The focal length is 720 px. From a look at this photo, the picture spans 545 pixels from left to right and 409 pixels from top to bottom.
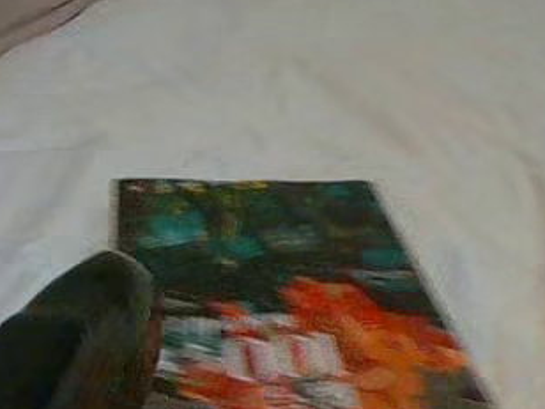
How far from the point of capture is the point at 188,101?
55.2cm

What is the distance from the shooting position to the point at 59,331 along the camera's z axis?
0.076 m

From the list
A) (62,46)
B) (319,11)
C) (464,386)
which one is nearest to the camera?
(464,386)

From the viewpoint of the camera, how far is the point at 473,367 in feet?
0.903

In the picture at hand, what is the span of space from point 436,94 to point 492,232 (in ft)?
0.719

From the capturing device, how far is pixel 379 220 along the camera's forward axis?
0.376m

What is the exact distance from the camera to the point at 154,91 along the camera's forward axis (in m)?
0.570

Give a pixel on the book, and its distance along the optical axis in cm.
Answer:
(291,344), 28.6 cm

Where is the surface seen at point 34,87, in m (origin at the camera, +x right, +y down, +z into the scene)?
(-0.183, -0.090, 0.574)

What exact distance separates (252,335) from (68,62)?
16.35 inches

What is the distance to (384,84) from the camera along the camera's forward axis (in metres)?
0.599

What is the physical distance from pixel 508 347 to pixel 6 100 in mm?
410

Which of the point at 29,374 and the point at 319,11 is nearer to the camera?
the point at 29,374

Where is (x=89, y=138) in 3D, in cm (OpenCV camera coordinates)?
(-12.0, -4.3, 48.8)

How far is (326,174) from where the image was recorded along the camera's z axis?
0.447m

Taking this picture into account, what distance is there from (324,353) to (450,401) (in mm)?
52

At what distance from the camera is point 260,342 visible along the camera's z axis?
0.288 metres

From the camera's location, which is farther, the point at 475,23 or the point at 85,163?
the point at 475,23
